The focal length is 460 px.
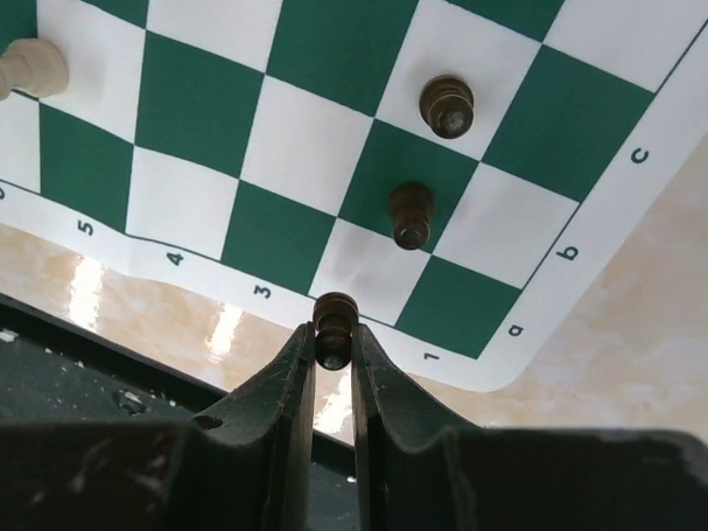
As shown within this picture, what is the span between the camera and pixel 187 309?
0.639 ft

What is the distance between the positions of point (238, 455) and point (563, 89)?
0.452 ft

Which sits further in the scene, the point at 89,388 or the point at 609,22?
the point at 89,388

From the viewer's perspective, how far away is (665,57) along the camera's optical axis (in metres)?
0.129

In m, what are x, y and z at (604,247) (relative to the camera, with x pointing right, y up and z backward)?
(0.087, 0.006, -0.159)

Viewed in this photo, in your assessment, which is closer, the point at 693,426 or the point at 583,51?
the point at 583,51

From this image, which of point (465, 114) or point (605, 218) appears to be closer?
point (465, 114)

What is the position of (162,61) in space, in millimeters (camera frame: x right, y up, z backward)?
(-60, 64, -142)

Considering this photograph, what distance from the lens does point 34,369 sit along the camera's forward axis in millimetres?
222

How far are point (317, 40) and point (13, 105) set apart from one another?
111 mm

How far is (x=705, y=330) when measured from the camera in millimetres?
172

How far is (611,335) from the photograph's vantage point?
178mm

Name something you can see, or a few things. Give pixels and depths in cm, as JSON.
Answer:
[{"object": "small dark brown plastic pawn", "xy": [335, 313], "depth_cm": 15.5}]

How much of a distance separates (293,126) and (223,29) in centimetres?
3.5

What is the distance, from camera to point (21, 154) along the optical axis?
0.165 m

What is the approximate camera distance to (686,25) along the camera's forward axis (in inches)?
4.91

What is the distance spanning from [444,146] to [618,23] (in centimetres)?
5.6

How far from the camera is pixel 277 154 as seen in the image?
15.5 cm
